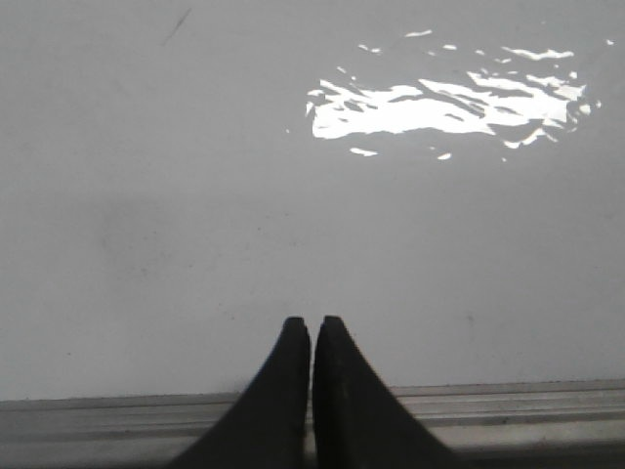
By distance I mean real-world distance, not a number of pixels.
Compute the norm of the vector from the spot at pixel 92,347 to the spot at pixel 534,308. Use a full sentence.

As the crow flies, the spot at pixel 92,347 to the spot at pixel 534,308 is 0.157 meters.

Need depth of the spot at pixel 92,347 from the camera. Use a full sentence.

Measured from the camera, the spot at pixel 92,347 is 0.170 meters away.

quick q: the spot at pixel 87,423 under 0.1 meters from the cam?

no

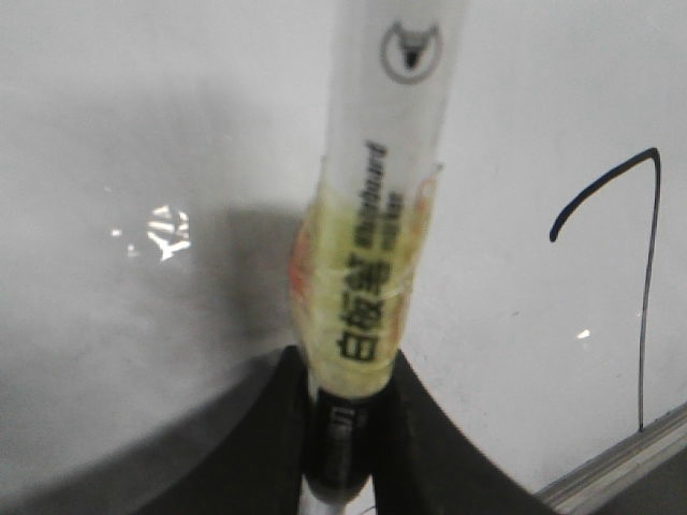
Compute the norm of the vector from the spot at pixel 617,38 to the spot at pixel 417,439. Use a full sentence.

As the crow flies, the spot at pixel 617,38 to the spot at pixel 417,439 is 0.139 meters.

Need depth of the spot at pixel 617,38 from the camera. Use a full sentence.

Measured from the camera, the spot at pixel 617,38 is 0.159 meters away.

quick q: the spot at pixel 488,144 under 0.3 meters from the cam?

yes

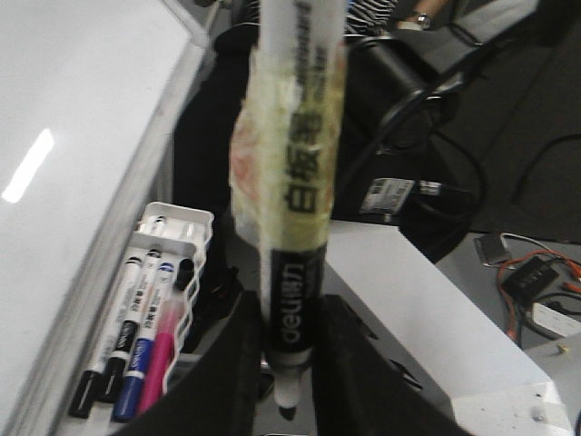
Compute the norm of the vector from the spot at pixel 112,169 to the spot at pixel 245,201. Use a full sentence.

As the crow flies, the spot at pixel 112,169 to the spot at pixel 245,201 is 0.202 meters.

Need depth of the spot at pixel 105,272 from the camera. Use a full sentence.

Measured from the camera, the spot at pixel 105,272 is 0.245 meters away.

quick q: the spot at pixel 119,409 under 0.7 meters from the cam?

yes

